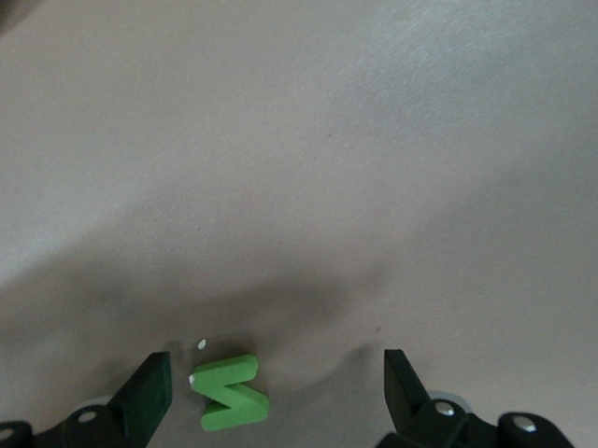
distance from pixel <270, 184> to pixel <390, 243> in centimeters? approximately 5.9 centimeters
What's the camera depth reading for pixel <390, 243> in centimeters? approximately 16.0 centimeters
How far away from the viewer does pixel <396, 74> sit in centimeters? approximately 15.2 centimeters
